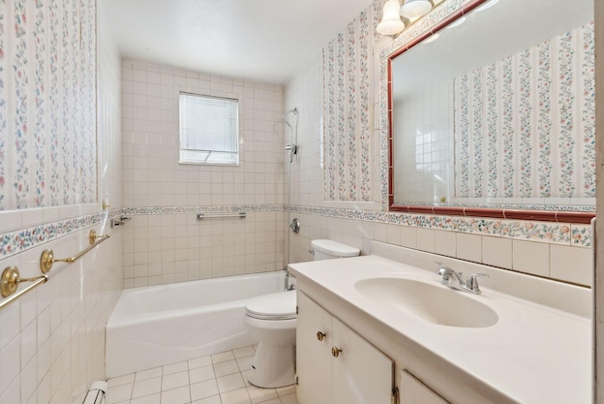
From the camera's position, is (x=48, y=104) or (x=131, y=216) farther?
(x=131, y=216)

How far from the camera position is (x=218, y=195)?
274cm

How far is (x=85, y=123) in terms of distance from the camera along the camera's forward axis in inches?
53.0

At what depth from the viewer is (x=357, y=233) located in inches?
70.1

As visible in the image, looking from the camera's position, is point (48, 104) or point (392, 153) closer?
point (48, 104)

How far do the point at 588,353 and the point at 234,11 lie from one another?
2194 millimetres

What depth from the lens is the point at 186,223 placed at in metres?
2.62

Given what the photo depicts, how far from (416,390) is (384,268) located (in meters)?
0.68

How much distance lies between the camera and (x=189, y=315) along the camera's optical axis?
1939 millimetres

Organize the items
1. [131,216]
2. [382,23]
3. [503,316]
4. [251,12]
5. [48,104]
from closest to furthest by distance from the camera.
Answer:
[503,316]
[48,104]
[382,23]
[251,12]
[131,216]

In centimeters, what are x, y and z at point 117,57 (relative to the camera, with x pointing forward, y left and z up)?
(218, 147, 115)

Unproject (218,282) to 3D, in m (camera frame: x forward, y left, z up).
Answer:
(2.65, 0.81, -0.77)

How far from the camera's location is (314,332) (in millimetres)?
1163

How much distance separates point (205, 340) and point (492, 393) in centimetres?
192

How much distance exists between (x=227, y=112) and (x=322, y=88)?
43.9 inches

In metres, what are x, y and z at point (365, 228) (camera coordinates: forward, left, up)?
(1.72, -0.39, -0.16)

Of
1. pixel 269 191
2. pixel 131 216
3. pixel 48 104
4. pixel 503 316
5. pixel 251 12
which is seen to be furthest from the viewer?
pixel 269 191

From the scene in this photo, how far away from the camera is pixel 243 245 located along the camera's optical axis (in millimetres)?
2846

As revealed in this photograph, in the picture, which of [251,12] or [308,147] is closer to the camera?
[251,12]

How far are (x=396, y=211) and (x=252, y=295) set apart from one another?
180cm

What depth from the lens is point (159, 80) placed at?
2.50 meters

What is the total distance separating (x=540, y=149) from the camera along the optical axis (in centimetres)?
92

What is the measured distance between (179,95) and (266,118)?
0.85m
